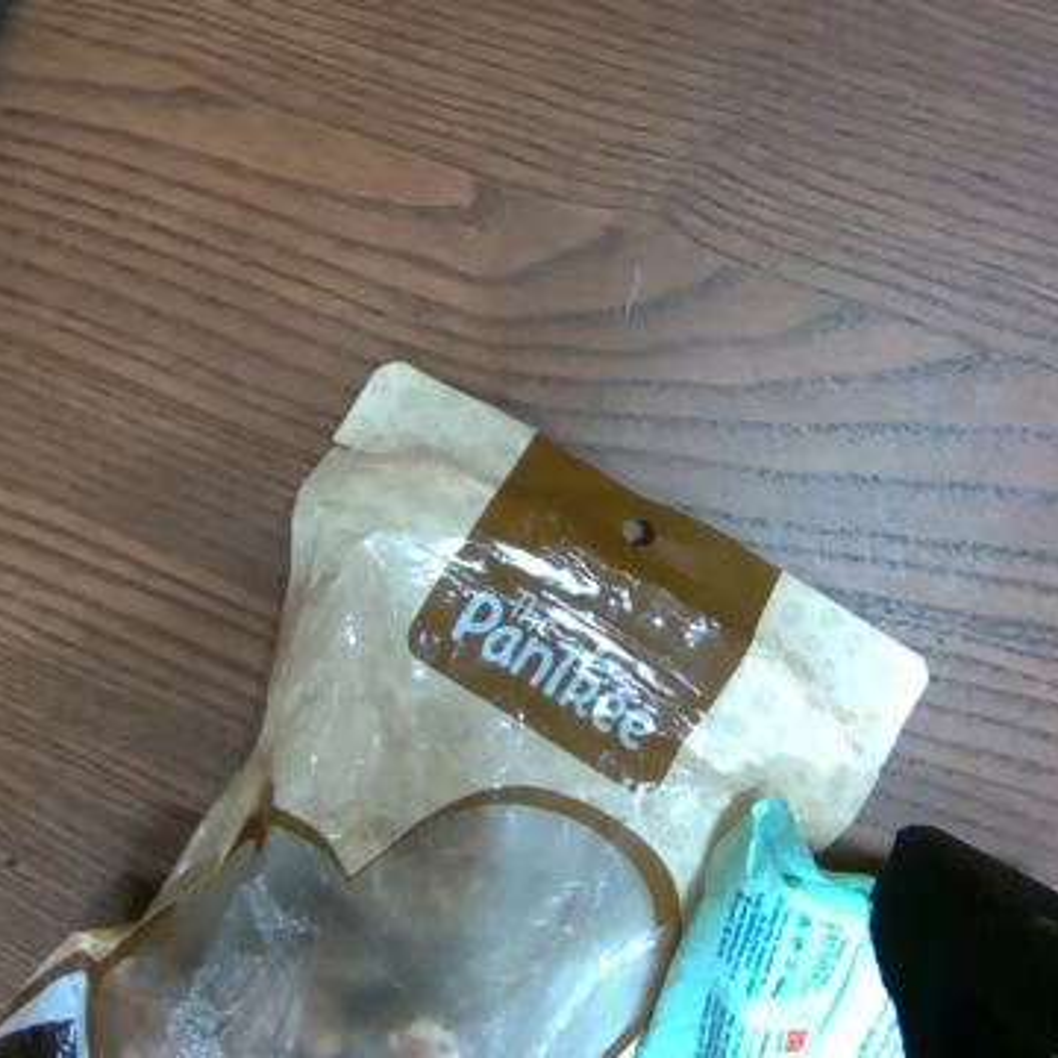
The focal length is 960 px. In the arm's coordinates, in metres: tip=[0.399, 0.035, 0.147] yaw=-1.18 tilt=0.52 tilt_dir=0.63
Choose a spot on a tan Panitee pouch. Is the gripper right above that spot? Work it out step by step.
Tan Panitee pouch: pixel (565, 677)
Where the gripper would land: (483, 700)
Offset right in the picture ≈ 0.019 m
Offset up in the picture ≈ 0.005 m
Picture right, in the arm's axes = (cos(yaw), sin(yaw)) = (cos(-1.18), sin(-1.18)) = (0.381, -0.925)
Picture up, in the arm's axes = (-sin(yaw), cos(yaw)) = (0.925, 0.381)
Move = offset right · picture right + offset up · picture up = 0.019 · (0.381, -0.925) + 0.005 · (0.925, 0.381) = (0.012, -0.016) m
Goal = tip + move = (0.399, 0.035) + (0.012, -0.016) = (0.411, 0.019) m
Length of the move = √(0.012² + (-0.016)²) = 0.02000 m
Lined up (within 0.02 m)? 0.02000 ≥ 0.02, so no
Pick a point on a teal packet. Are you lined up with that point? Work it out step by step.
Teal packet: pixel (774, 988)
Where the gripper would land: (483, 700)
Offset right in the picture ≈ 0.064 m
Offset up in the picture ≈ -0.060 m
Picture right, in the arm's axes = (cos(yaw), sin(yaw)) = (cos(-1.18), sin(-1.18)) = (0.381, -0.925)
Picture up, in the arm's axes = (-sin(yaw), cos(yaw)) = (0.925, 0.381)
Move = offset right · picture right + offset up · picture up = 0.064 · (0.381, -0.925) + (-0.060) · (0.925, 0.381) = (-0.031, -0.082) m
Goal = tip + move = (0.399, 0.035) + (-0.031, -0.082) = (0.368, -0.047) m
Length of the move = √((-0.031)² + (-0.082)²) = 0.088 m
Lined up (within 0.02 m)? 0.088 ≥ 0.02, so no
